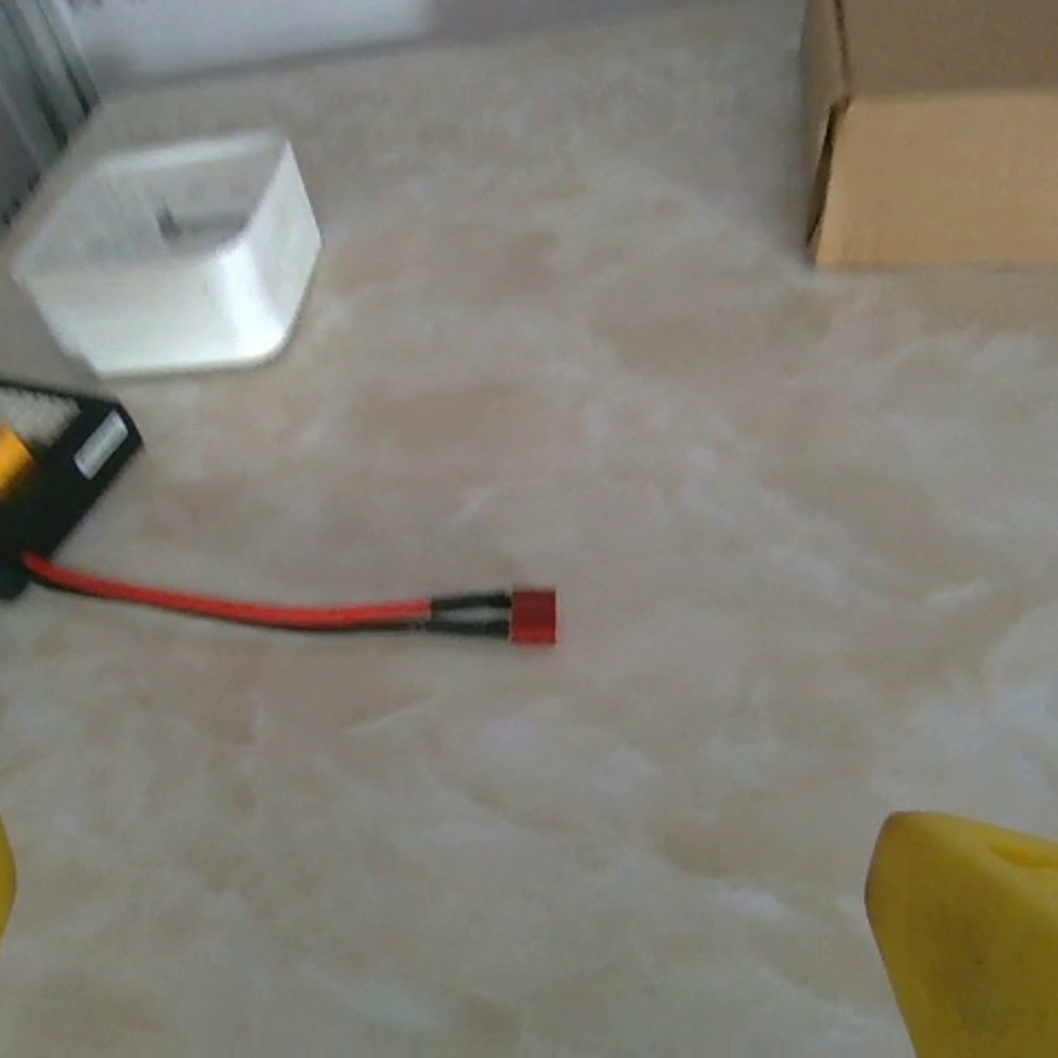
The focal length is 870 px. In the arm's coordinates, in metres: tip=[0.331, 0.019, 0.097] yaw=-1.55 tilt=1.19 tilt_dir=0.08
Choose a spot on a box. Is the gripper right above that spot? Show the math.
Box: pixel (981, 126)
Where the gripper would land: (507, 1034)
Offset right in the picture ≈ 0.144 m
Offset up in the picture ≈ 0.200 m
Picture right, in the arm's axes = (cos(yaw), sin(yaw)) = (cos(-1.55), sin(-1.55)) = (0.021, -1.000)
Picture up, in the arm's axes = (-sin(yaw), cos(yaw)) = (1.000, 0.021)
Move = offset right × picture right + offset up × picture up = 0.144 × (0.021, -1.000) + 0.200 × (1.000, 0.021) = (0.203, -0.140) m
Goal = tip + move = (0.331, 0.019) + (0.203, -0.140) = (0.534, -0.121) m
Length of the move = √(0.203² + (-0.140)²) = 0.247 m
Lined up (within 0.02 m)? 0.247 ≥ 0.02, so no
